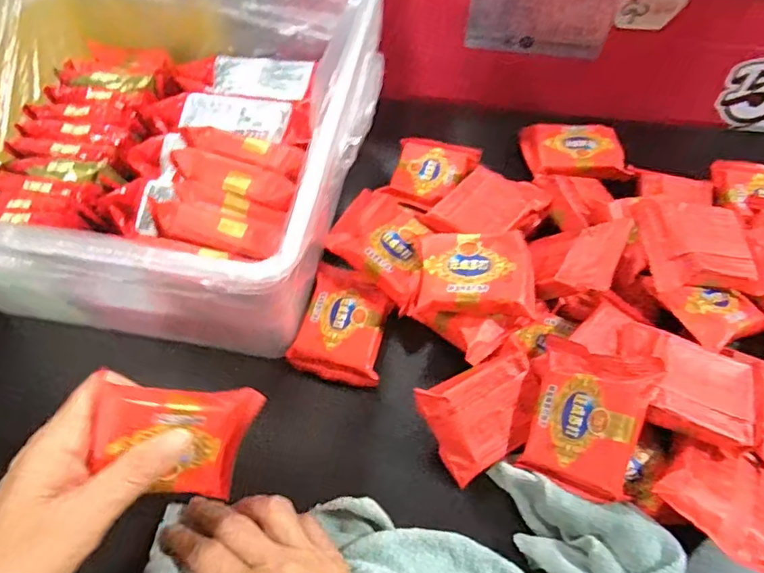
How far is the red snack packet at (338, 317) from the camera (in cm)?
39.0
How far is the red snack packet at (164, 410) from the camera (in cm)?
28.6
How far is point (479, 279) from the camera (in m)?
0.347
